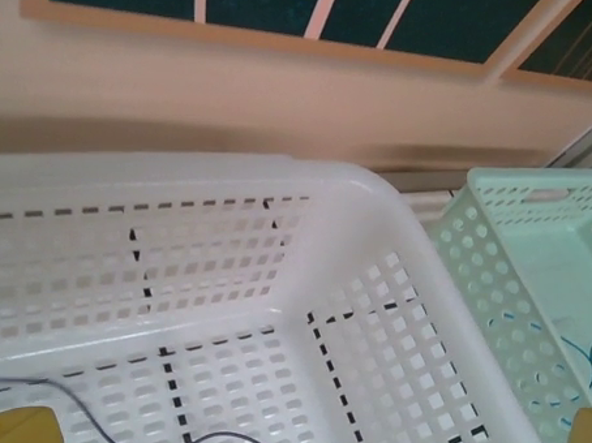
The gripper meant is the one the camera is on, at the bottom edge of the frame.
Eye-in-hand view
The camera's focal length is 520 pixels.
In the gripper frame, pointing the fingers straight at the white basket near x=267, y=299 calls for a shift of 2.7 centimetres left and 9.9 centimetres down.
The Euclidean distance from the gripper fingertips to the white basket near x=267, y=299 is 22.5 centimetres.
